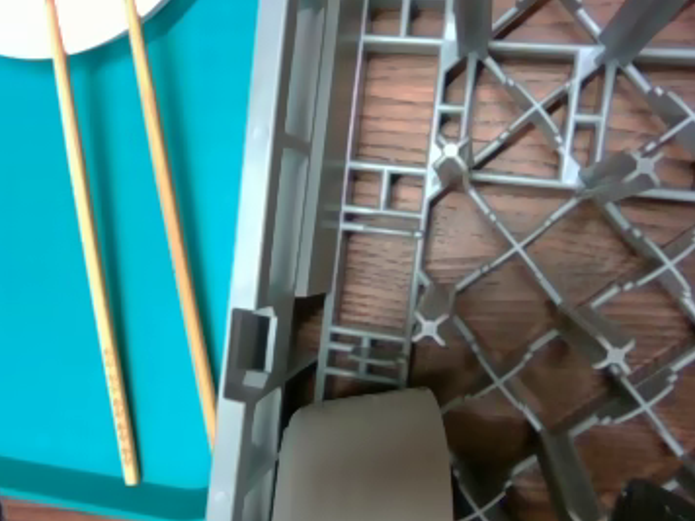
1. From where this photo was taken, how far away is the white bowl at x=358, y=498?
Around 171 millimeters
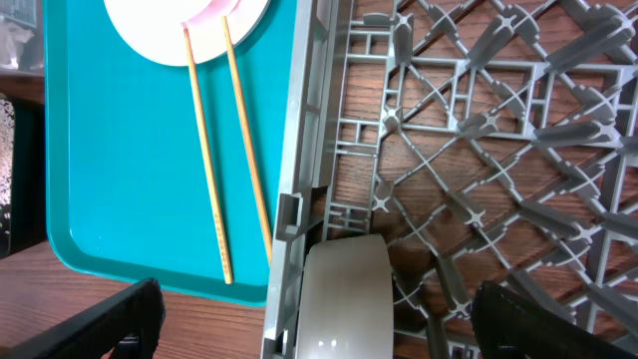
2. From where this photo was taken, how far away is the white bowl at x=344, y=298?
Around 169 millimeters
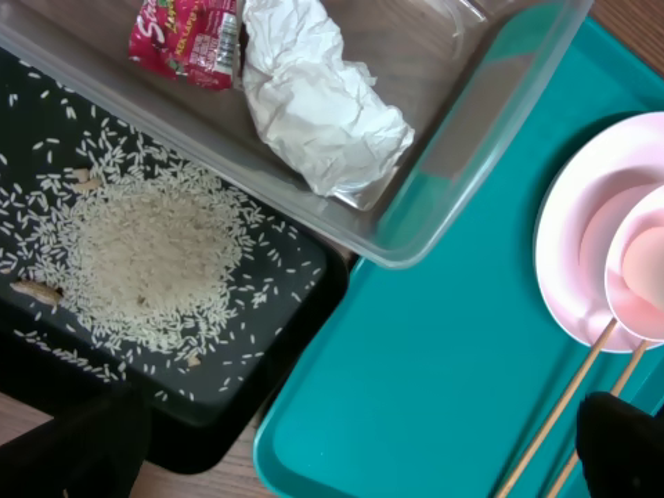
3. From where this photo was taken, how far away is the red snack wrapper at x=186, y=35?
Around 265 millimeters
